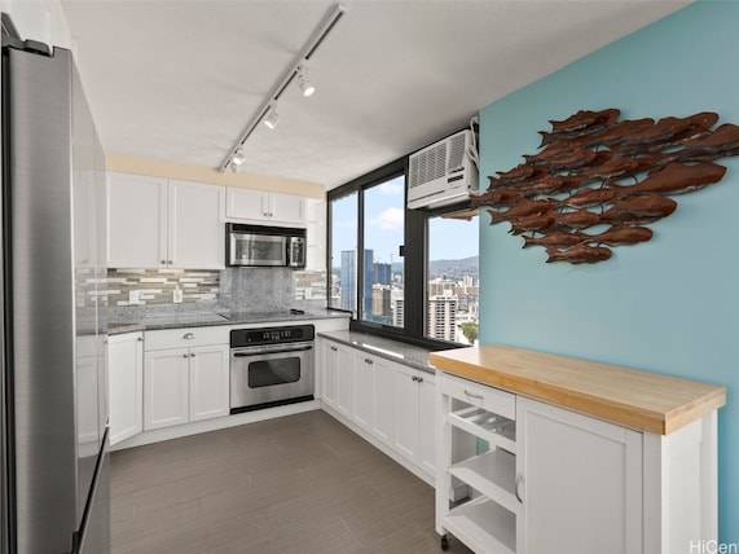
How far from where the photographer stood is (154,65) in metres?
2.09

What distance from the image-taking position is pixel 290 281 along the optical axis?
4736 millimetres

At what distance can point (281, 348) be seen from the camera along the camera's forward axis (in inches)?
153

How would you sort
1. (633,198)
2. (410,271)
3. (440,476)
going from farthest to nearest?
(410,271)
(440,476)
(633,198)

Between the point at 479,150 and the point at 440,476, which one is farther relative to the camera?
the point at 479,150

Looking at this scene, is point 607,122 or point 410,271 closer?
point 607,122

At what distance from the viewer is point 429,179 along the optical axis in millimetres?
2917

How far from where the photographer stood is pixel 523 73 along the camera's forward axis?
83.2 inches

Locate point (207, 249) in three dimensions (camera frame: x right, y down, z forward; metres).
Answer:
(-1.59, -0.27, 3.97)

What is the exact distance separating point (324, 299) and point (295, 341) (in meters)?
1.07

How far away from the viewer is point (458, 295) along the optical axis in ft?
9.82

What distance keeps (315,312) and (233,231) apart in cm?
133

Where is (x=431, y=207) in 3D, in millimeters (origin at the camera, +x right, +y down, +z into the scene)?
(503, -554, 3171)

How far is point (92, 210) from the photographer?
1.11 m

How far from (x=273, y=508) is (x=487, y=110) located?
2.80 meters

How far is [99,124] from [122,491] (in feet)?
8.29

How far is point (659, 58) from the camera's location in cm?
169

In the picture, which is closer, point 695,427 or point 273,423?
point 695,427

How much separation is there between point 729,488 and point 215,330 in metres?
3.52

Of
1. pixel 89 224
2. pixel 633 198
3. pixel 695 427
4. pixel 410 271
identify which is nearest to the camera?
pixel 89 224

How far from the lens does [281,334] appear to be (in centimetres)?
390

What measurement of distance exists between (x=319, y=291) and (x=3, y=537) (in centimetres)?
425

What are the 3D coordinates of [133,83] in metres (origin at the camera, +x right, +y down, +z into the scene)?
(-1.33, -1.10, 2.30)
